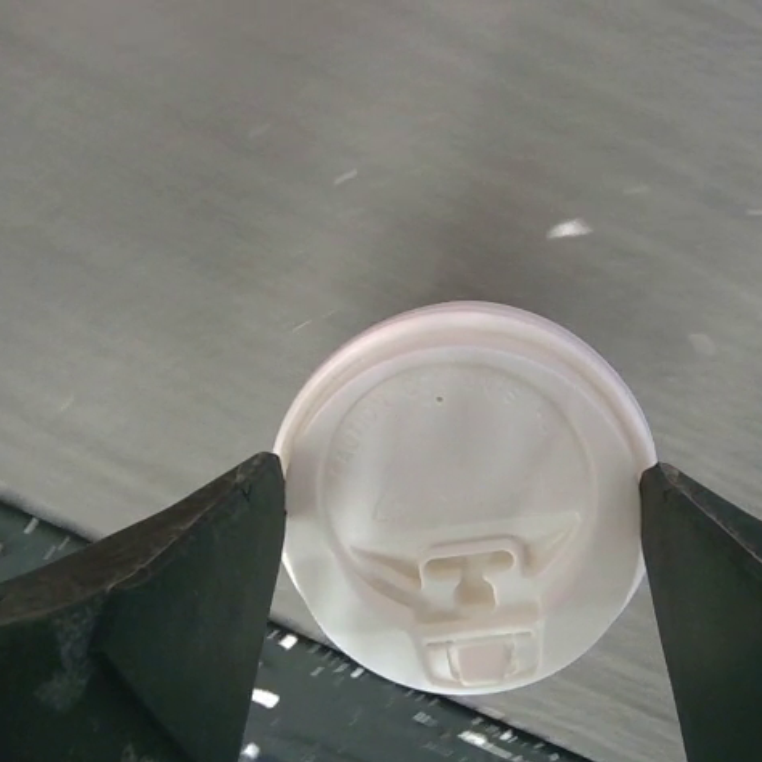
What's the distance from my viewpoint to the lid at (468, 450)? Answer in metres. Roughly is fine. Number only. 0.15
